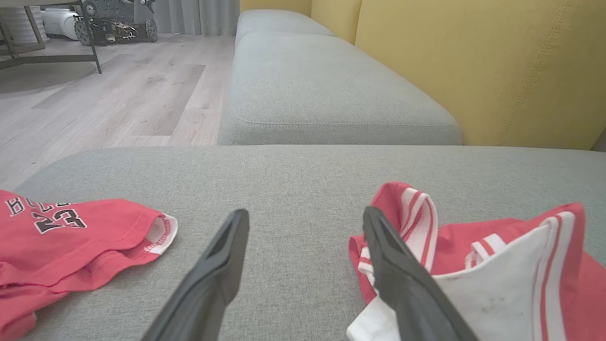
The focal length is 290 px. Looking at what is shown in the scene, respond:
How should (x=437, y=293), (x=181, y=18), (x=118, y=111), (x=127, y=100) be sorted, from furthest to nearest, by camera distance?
(x=181, y=18)
(x=127, y=100)
(x=118, y=111)
(x=437, y=293)

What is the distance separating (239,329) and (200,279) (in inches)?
5.61

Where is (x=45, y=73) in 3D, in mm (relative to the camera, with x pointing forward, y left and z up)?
(1864, 1668, 635)

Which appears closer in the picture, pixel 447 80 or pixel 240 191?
pixel 240 191

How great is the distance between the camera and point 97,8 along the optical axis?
2649 mm

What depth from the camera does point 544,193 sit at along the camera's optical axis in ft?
1.14

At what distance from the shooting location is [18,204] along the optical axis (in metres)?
0.23

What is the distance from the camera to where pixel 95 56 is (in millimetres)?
1875

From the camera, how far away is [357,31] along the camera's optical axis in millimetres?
1512

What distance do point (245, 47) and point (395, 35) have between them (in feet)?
1.90

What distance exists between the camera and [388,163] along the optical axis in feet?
1.31

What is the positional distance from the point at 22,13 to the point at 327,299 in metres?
3.24

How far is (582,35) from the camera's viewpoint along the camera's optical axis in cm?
53.3

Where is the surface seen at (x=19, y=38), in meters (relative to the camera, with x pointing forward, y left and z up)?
(2.305, 2.293, 1.073)

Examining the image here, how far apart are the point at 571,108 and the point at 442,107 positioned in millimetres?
264

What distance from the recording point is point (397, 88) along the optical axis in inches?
30.59

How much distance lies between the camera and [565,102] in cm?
60.2

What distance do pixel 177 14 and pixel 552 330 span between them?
3.96 m

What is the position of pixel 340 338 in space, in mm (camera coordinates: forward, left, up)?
(187, -26, -113)

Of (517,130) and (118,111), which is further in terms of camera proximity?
(118,111)

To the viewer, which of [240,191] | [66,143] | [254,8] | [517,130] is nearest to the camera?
[240,191]

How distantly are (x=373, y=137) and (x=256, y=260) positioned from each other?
1.516 feet

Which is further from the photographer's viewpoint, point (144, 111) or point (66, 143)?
point (144, 111)
